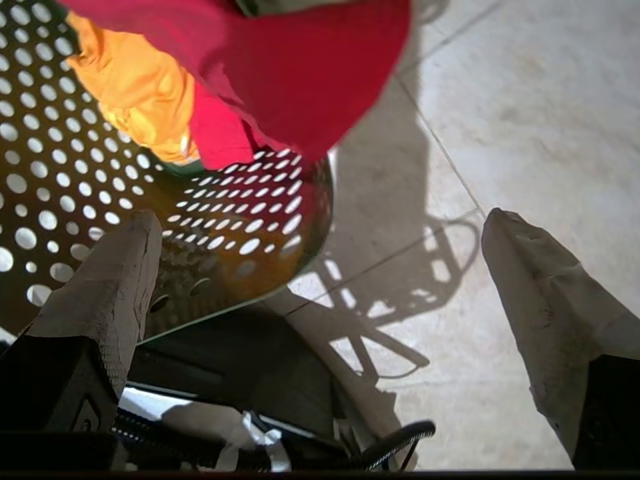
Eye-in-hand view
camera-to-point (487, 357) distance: 63.9 cm.
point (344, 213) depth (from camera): 57.4 cm.
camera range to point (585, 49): 45.5 cm.
